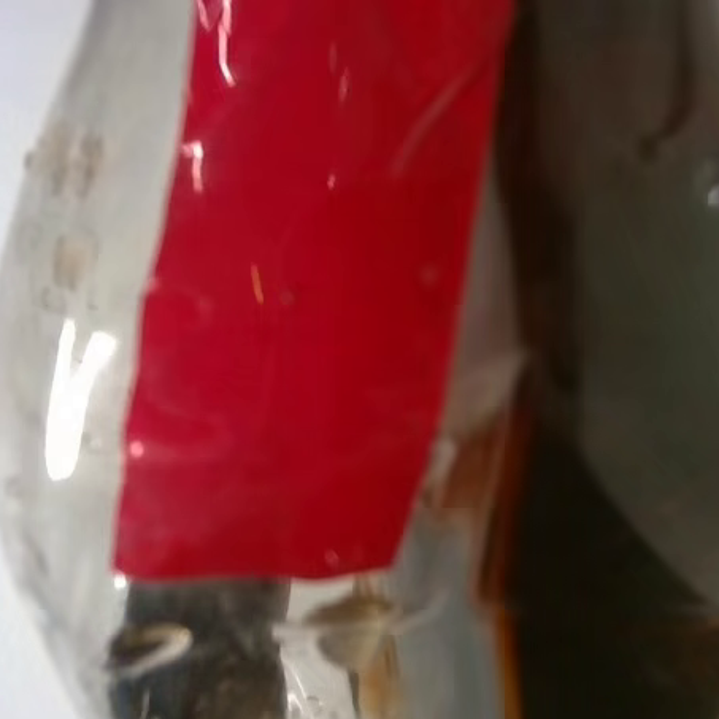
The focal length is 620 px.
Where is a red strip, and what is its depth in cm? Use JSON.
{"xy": [299, 305], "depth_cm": 10.3}
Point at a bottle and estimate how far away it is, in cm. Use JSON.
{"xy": [388, 467], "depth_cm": 9.9}
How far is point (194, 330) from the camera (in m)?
0.10
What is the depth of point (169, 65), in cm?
14.5
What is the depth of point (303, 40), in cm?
11.2
